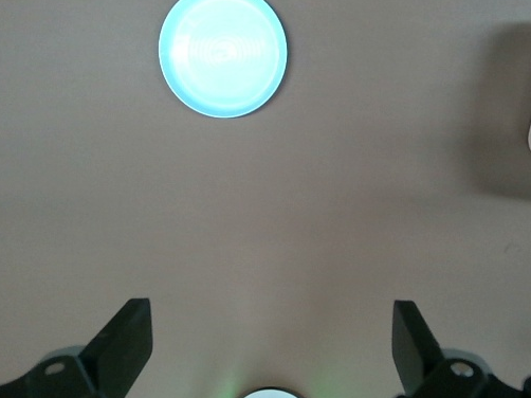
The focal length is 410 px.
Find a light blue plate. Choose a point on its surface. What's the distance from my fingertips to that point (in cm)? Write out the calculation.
Where the fingertips would meet: pixel (271, 323), depth ≈ 16.4 cm
Light blue plate: pixel (222, 48), depth ≈ 59.3 cm
Forward = object depth - fingertip depth = 59.3 - 16.4 = 42.9 cm
Right of the fingertips ≈ -9.8 cm
Down from the fingertips ≈ -23.7 cm
Total distance = √(forward² + right² + down²) = √(42.9² + (-9.8)² + (-23.7)²) = 50.0 cm
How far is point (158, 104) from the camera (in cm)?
62.0
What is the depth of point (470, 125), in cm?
60.8
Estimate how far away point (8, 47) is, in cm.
61.0
